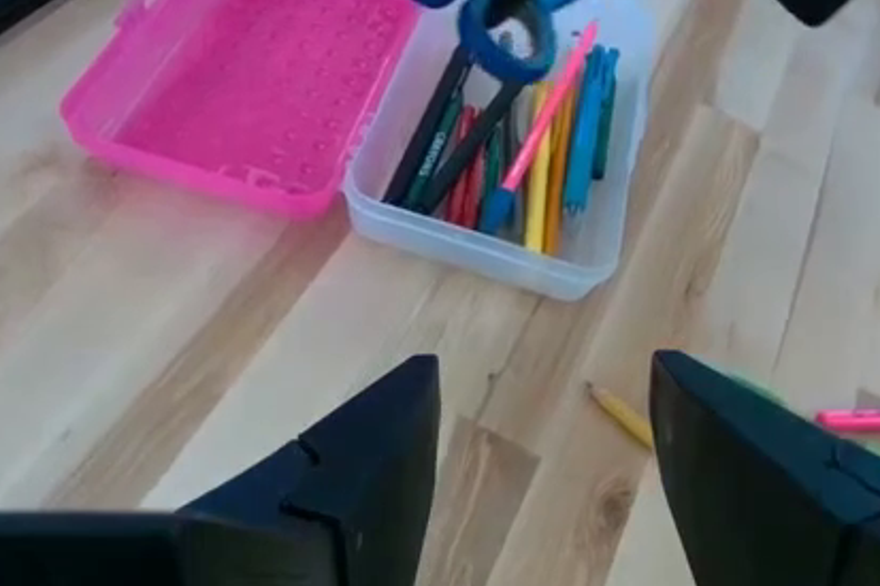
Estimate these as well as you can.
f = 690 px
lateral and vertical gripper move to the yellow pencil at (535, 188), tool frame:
Right by 1.4 cm, down by 2.8 cm.
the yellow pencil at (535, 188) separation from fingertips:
25.5 cm.
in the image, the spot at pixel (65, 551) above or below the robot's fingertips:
Below.
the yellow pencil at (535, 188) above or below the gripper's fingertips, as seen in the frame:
Above.
